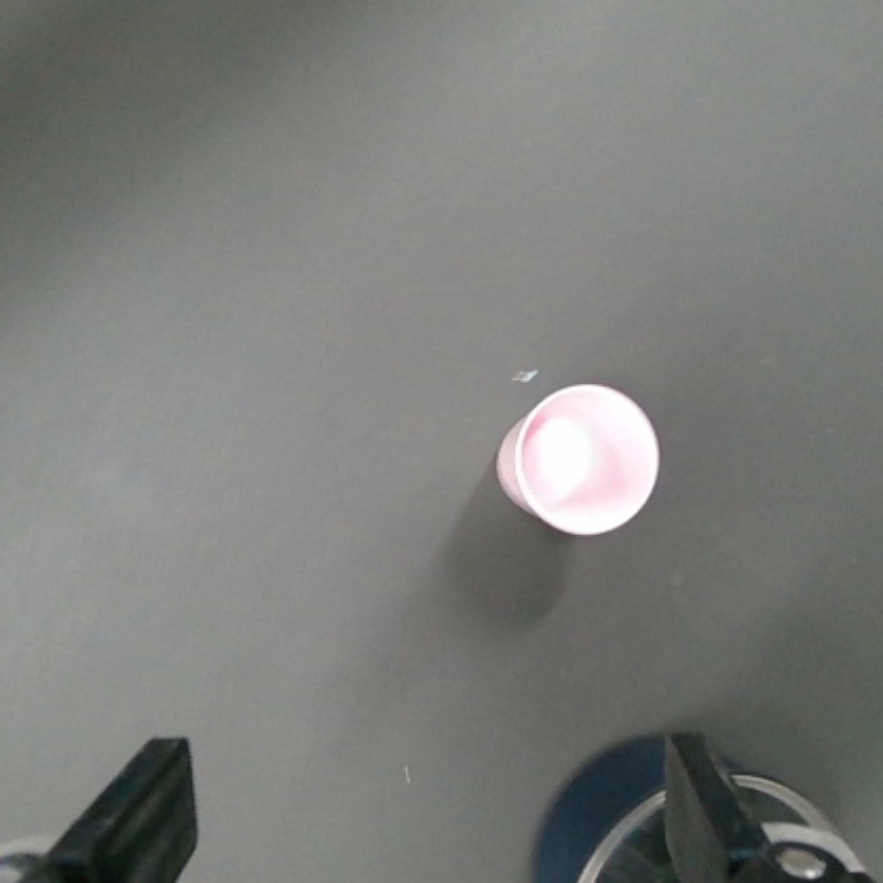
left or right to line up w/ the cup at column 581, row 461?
right
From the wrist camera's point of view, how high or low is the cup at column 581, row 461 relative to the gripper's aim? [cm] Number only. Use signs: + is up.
4.6
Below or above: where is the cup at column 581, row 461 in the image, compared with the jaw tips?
above
